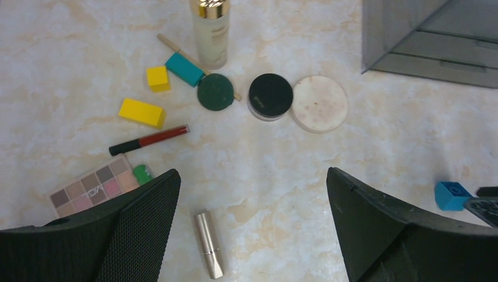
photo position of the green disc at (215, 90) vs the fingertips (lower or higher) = higher
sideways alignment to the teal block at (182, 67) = left 9.9 cm
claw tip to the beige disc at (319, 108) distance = 24.6 cm
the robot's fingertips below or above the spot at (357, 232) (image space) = above
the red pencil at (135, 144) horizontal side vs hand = left
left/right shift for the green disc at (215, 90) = left 5.3 cm
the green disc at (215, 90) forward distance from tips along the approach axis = 20.1 cm
